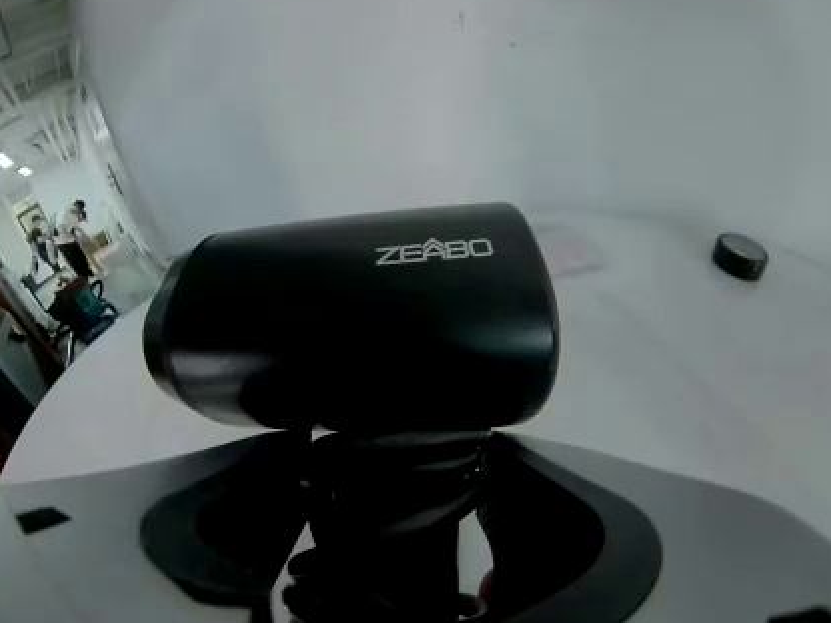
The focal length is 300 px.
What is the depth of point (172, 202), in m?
1.291
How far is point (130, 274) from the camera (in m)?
3.162
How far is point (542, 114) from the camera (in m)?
0.272
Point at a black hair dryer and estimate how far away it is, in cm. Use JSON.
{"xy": [354, 314], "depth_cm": 8.1}
